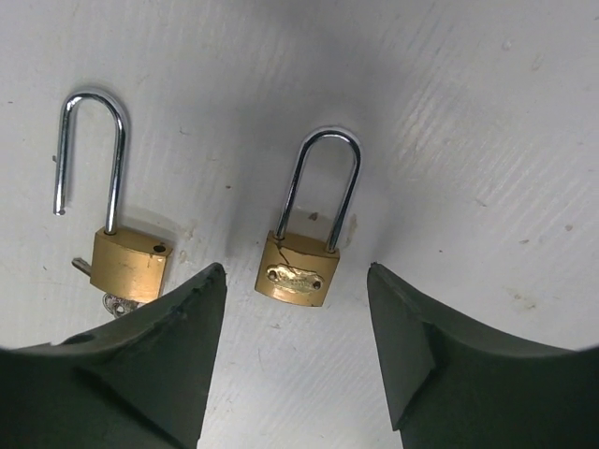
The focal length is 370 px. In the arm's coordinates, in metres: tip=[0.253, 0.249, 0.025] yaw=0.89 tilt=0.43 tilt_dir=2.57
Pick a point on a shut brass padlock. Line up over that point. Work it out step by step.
Shut brass padlock: pixel (299, 274)
Spot straight below the gripper: (297, 270)
Gap right in the picture ≈ 0.002 m
Gap up in the picture ≈ 0.001 m
Picture right, in the arm's axes = (cos(yaw), sin(yaw)) = (cos(0.89), sin(0.89)) = (0.629, 0.777)
Picture up, in the arm's axes = (-sin(yaw), cos(yaw)) = (-0.777, 0.629)
Move = gap right × picture right + gap up × picture up = 0.002 × (0.629, 0.777) + 0.001 × (-0.777, 0.629) = (0.000, 0.002) m
Goal = tip + move = (0.253, 0.249) + (0.000, 0.002) = (0.253, 0.251) m
Length of the move = √(0.000² + 0.002²) = 0.002 m
Lined up before the move (within 0.02 m)? 0.002 < 0.02, so yes
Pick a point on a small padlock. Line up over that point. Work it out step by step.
Small padlock: pixel (128, 261)
Spot straight below the gripper: (297, 270)
Gap right in the picture ≈ -0.068 m
Gap up in the picture ≈ 0.006 m
Picture right, in the arm's axes = (cos(yaw), sin(yaw)) = (cos(0.89), sin(0.89)) = (0.629, 0.777)
Picture up, in the arm's axes = (-sin(yaw), cos(yaw)) = (-0.777, 0.629)
Move = gap right × picture right + gap up × picture up = -0.068 × (0.629, 0.777) + 0.006 × (-0.777, 0.629) = (-0.047, -0.049) m
Goal = tip + move = (0.253, 0.249) + (-0.047, -0.049) = (0.206, 0.200) m
Length of the move = √((-0.047)² + (-0.049)²) = 0.068 m
Lined up before the move (within 0.02 m)? 0.068 ≥ 0.02, so no
